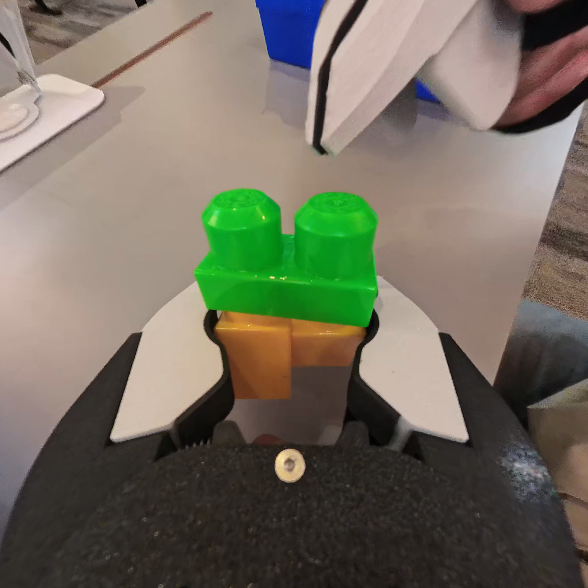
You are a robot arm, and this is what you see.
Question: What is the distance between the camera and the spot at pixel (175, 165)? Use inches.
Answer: approximately 10.9 in

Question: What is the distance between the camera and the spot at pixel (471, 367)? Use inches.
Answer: approximately 2.9 in

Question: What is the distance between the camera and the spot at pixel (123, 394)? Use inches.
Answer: approximately 2.6 in

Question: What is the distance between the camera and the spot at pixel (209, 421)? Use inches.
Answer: approximately 2.7 in

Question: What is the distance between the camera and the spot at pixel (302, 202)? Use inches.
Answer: approximately 9.3 in

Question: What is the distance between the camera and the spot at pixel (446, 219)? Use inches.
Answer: approximately 8.4 in

